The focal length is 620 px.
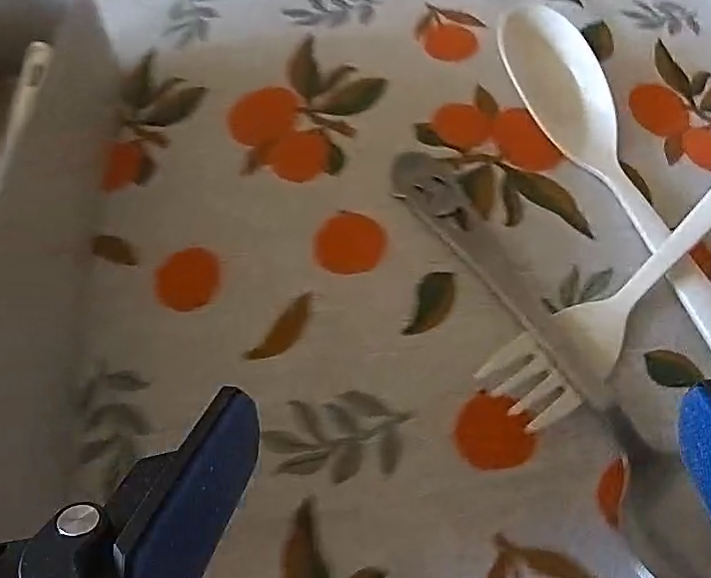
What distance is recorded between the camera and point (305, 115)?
203 millimetres

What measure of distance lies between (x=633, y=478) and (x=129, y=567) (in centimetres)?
12.1

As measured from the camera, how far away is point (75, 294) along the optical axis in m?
0.17

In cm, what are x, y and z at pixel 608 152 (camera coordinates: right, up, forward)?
(8.1, 4.4, 18.4)

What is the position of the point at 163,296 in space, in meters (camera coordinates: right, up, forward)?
(-0.057, -0.003, 0.175)

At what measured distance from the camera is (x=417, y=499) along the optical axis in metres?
0.14

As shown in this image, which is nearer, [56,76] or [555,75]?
[56,76]

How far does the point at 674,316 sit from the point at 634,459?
4.5cm

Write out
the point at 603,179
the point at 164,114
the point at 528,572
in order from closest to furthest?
the point at 528,572 < the point at 603,179 < the point at 164,114

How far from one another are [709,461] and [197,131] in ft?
0.59

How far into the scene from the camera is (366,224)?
0.596 feet

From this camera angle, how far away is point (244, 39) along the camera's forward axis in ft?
0.73

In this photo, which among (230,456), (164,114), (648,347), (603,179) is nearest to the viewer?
(230,456)

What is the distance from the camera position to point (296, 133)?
0.20m

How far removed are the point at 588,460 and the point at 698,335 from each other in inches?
1.99

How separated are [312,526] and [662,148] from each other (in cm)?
16.3

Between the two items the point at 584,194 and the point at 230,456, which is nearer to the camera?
the point at 230,456

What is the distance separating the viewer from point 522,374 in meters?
0.16

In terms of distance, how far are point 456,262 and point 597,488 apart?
74mm

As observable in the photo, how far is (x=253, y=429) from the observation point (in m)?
0.12

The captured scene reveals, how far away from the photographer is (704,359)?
6.03 inches

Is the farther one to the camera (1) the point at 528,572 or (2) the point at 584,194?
(2) the point at 584,194

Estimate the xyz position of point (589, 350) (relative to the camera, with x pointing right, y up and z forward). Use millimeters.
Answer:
(63, -17, 158)
